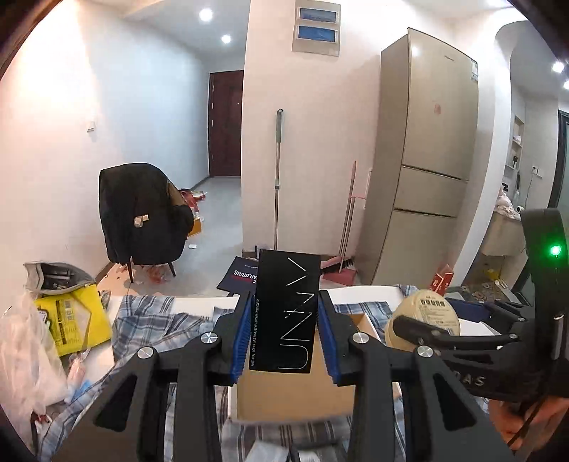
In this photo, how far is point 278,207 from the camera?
5.353 ft

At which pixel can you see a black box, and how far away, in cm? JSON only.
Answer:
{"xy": [287, 312], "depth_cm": 11.0}

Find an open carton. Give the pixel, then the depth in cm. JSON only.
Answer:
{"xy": [291, 394], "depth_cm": 27.5}

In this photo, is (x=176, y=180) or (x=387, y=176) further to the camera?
(x=176, y=180)

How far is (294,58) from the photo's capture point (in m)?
1.099

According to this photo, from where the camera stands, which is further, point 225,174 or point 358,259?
point 225,174

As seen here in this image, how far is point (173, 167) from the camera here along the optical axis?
105.35 inches

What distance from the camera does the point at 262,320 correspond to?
108 mm

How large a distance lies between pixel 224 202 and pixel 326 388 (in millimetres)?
2992

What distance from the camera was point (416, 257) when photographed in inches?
49.01

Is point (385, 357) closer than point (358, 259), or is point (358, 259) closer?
point (385, 357)

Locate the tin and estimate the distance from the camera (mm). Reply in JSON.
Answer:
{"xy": [423, 316], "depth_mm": 150}

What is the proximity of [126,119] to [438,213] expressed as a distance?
2714 millimetres

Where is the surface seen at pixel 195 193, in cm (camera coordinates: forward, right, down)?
(313.9, -137.8, -71.9)

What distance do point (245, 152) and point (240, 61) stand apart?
124.62 inches

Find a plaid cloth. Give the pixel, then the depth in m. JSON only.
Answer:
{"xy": [156, 320], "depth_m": 0.362}

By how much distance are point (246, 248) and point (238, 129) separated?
2.887 m

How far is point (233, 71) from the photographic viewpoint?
3107 millimetres

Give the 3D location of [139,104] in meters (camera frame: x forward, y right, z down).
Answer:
(1.599, -1.536, -1.435)

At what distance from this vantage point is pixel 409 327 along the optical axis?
0.454ft

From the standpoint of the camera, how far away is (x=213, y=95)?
3350 mm
